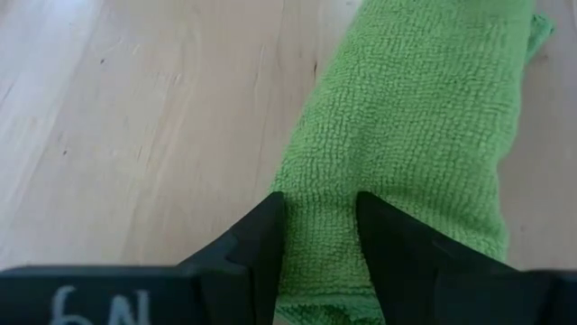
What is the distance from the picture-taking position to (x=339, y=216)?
0.103m

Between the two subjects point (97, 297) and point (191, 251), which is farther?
point (191, 251)

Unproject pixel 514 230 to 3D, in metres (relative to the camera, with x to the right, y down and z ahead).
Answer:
(0.086, 0.026, 0.109)

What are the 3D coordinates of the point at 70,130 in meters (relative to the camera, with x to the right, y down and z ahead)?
(-0.090, -0.013, 0.120)

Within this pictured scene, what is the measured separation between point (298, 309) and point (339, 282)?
1.8 cm

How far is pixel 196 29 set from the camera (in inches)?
5.32

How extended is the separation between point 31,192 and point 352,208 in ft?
0.402

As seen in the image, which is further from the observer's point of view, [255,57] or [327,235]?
[255,57]

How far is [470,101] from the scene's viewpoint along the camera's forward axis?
0.109 metres

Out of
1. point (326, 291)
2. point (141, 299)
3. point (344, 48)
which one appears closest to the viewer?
point (141, 299)

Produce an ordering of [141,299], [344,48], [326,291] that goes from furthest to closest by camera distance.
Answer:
[344,48] → [326,291] → [141,299]

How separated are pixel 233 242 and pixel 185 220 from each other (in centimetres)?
4.9

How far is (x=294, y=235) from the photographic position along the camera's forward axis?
10.2 centimetres

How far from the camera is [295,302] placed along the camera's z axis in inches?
3.85

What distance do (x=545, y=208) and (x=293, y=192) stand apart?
0.098 meters

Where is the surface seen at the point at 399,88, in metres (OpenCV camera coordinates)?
(0.044, -0.029, 0.115)

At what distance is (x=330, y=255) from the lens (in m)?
0.099

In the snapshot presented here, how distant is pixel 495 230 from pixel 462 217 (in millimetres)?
12

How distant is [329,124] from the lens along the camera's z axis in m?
0.109

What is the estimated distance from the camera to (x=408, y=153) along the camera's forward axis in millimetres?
106

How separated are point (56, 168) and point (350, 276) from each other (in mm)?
119

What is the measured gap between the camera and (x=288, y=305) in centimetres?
10.0

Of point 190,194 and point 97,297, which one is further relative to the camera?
point 190,194
